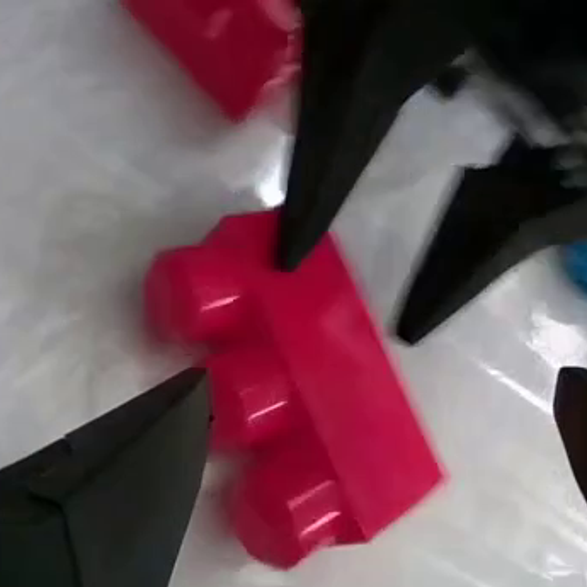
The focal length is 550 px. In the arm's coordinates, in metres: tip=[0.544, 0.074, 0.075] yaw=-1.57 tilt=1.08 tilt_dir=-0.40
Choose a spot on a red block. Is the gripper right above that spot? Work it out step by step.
Red block: pixel (312, 409)
Going straight down, the gripper lands at: (255, 464)
Error right in the image ~ 0.009 m
Error up in the image ~ 0.013 m
Image right, in the arm's axes = (cos(yaw), sin(yaw)) = (cos(-1.57), sin(-1.57)) = (0.001, -1.000)
Image up, in the arm's axes = (-sin(yaw), cos(yaw)) = (1.000, 0.001)
Move = error right * image right + error up * image up = 0.009 * (0.001, -1.000) + 0.013 * (1.000, 0.001) = (0.013, -0.009) m
Goal = tip + move = (0.544, 0.074) + (0.013, -0.009) = (0.557, 0.065) m
Length of the move = sqrt(0.013**2 + (-0.009)**2) = 0.016 m
Lined up (within 0.02 m)? 0.016 < 0.02, so yes
